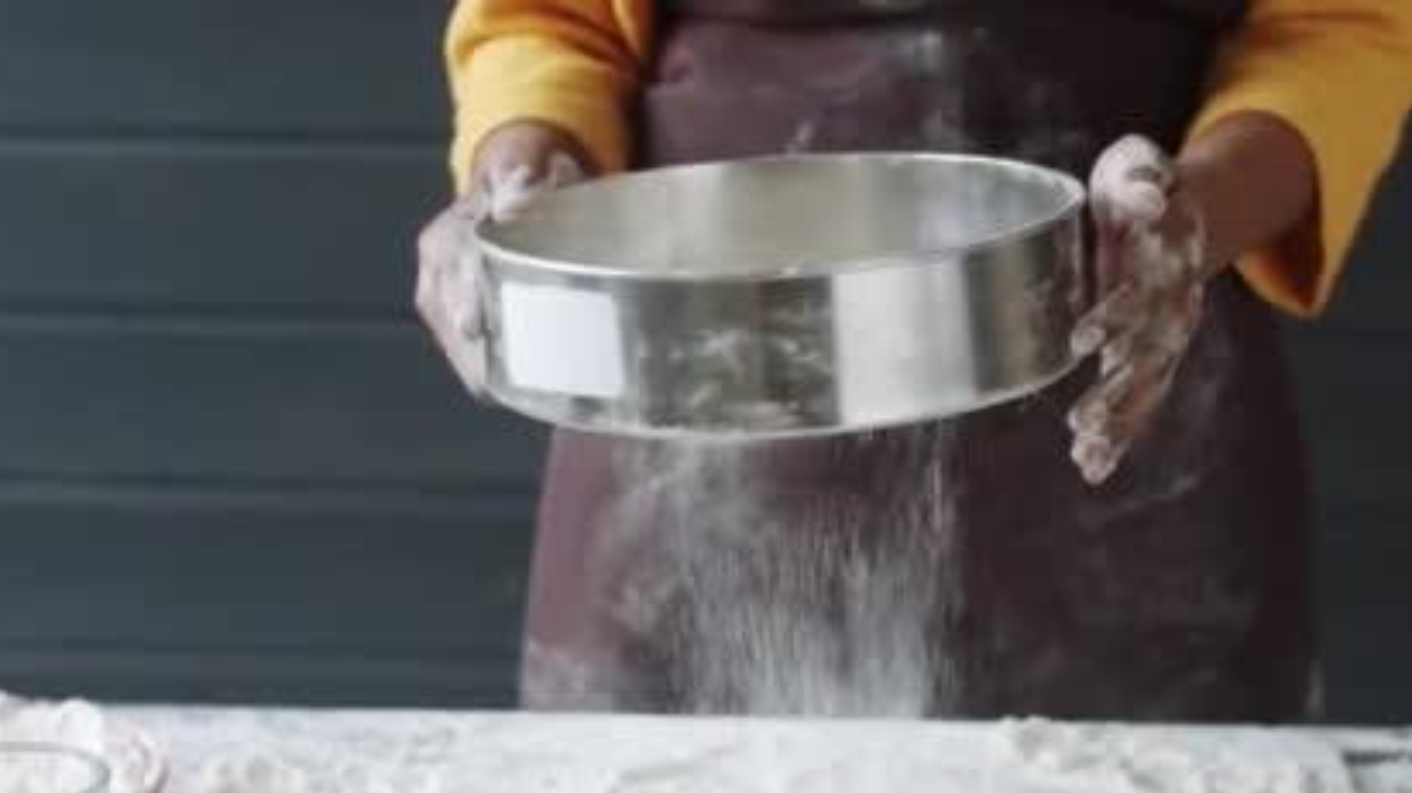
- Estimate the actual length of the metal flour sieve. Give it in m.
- 0.23 m
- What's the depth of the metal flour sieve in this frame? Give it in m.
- 1.74 m
